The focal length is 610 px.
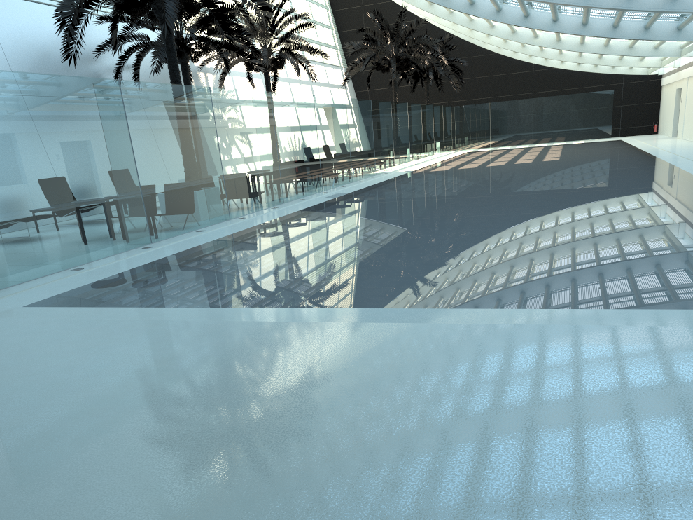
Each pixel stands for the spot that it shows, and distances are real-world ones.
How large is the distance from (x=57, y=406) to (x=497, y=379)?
2.82 meters

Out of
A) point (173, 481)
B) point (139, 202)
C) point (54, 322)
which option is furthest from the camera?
point (139, 202)

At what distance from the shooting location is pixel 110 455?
3.12 meters

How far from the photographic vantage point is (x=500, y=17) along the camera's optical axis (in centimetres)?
2253

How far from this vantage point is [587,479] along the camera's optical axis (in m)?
2.50

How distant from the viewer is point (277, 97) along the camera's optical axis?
53.2ft

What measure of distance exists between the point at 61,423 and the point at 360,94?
1651 inches

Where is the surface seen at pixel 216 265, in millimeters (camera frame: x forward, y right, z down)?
(8664, -1813, 85)

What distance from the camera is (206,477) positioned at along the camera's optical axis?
2.80 m

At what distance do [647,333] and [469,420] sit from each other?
1.84 meters

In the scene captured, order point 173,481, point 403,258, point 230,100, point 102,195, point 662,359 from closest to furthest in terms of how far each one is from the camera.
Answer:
point 173,481 < point 662,359 < point 403,258 < point 102,195 < point 230,100

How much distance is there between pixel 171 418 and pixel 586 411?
2.35 meters

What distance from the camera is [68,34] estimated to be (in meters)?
13.4

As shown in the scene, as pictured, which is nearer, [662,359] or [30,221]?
[662,359]

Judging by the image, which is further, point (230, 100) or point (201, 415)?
point (230, 100)

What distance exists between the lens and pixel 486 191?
15089mm

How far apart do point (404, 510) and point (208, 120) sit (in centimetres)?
1177

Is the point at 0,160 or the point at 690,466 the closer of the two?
the point at 690,466

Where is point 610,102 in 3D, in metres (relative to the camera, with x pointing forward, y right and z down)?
(37.68, 15.42, -8.98)

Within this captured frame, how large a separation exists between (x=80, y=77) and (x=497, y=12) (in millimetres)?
16637

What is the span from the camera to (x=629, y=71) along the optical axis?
124 feet

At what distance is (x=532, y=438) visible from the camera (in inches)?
114

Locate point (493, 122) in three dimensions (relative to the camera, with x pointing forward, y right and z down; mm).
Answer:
(40004, 9123, -8367)
